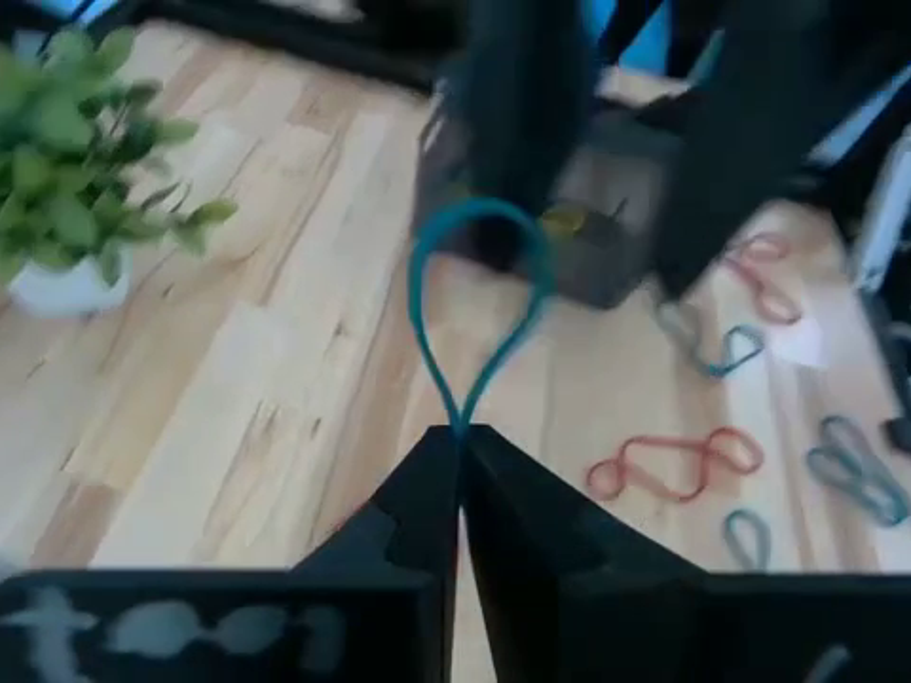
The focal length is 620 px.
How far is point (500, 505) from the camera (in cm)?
8.0
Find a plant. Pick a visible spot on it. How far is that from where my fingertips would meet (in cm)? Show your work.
Where the fingertips would meet: pixel (466, 455), depth ~ 11.0 cm
Plant: pixel (8, 181), depth ~ 28.3 cm
Forward = object depth - fingertip depth = 28.3 - 11.0 = 17.3 cm
Right of the fingertips ~ -19.7 cm
Down from the fingertips ~ -9.7 cm
Distance = sqrt(forward**2 + right**2 + down**2) = sqrt(17.3**2 + (-19.7)**2 + (-9.7)**2) = 28.0 cm
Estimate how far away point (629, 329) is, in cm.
47.1
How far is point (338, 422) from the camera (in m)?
0.376
